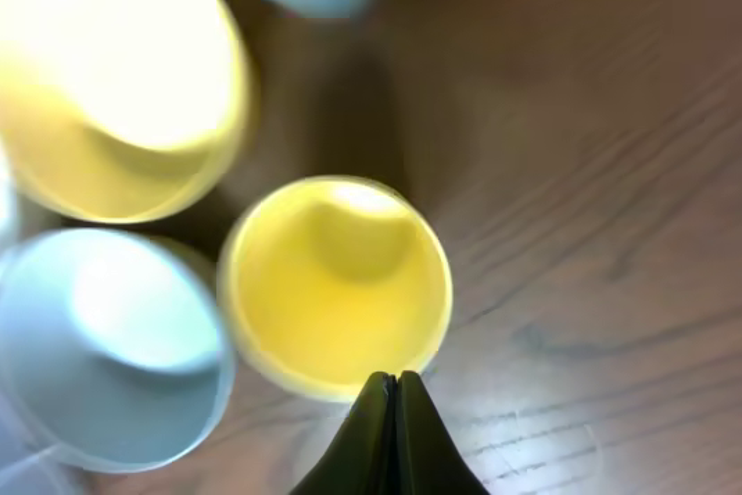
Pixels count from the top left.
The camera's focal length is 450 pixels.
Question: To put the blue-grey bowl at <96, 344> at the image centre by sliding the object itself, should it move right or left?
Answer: right

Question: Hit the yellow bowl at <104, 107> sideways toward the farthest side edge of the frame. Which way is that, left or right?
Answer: right

